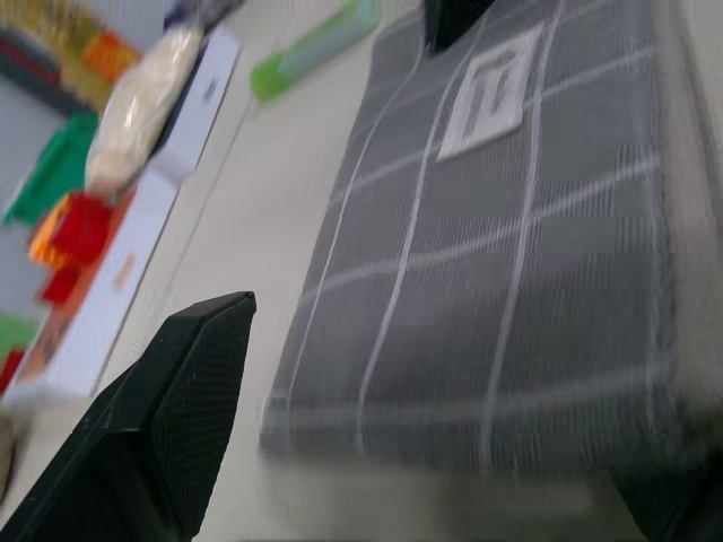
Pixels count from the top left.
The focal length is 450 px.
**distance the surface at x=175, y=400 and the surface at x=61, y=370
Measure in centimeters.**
26.4 centimeters

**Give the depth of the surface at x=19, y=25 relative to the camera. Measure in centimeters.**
50.5 centimeters

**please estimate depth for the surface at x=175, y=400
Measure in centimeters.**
6.4 centimeters

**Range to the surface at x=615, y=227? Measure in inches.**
3.2 inches

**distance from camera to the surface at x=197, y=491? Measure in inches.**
2.8 inches

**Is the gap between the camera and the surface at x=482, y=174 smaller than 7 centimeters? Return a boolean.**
false

